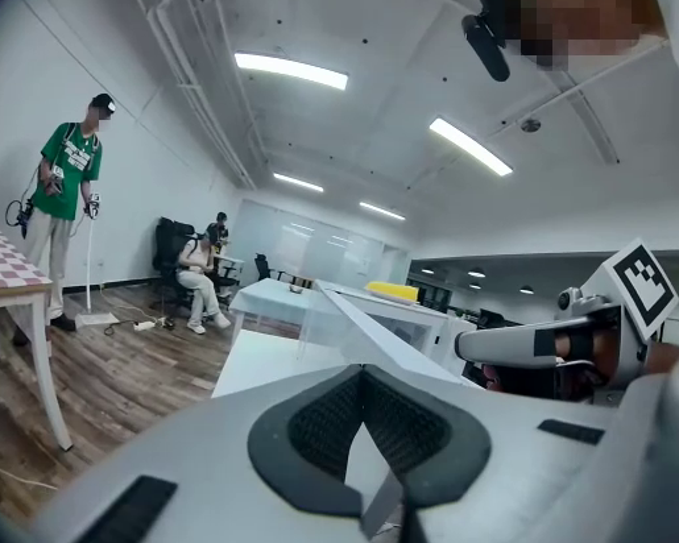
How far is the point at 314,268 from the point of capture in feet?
18.29

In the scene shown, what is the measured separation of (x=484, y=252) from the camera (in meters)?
3.32

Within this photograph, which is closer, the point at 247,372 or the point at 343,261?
the point at 247,372

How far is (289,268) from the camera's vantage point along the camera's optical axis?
547.5 cm

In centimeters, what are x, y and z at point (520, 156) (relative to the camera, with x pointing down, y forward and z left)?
(-190.1, 218.7, -288.2)

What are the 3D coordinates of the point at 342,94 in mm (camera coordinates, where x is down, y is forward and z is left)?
(-2820, 2541, 24)

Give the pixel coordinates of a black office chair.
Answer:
(174,245)

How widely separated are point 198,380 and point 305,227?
188.12 inches

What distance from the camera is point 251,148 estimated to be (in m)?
4.23

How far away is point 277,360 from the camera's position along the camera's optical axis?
1.882 feet

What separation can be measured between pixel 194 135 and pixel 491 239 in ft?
19.07

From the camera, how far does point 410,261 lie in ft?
18.32

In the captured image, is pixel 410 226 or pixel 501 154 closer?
pixel 501 154

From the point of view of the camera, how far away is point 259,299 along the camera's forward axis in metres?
1.38

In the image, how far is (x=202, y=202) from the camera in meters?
3.77

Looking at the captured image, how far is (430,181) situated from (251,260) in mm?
5042

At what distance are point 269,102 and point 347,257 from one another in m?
4.20

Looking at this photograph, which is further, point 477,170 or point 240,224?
point 240,224

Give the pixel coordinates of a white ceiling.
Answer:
(376,16)
